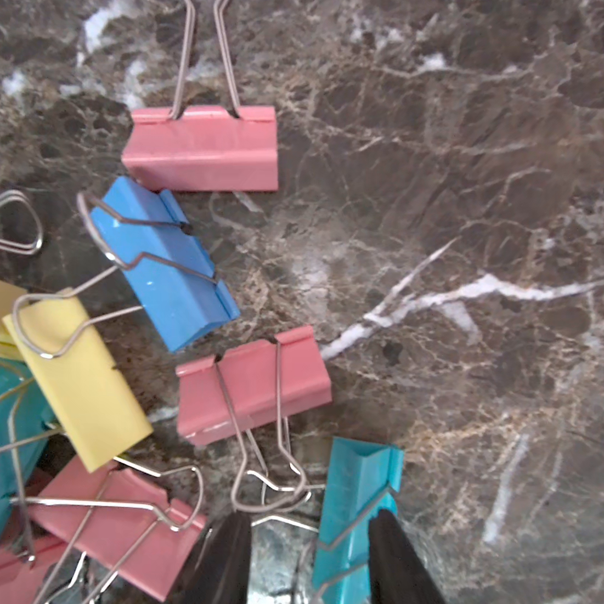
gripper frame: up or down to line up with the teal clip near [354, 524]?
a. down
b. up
a

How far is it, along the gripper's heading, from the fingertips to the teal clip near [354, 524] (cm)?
2.0 cm

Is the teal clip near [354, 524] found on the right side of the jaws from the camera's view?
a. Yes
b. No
a

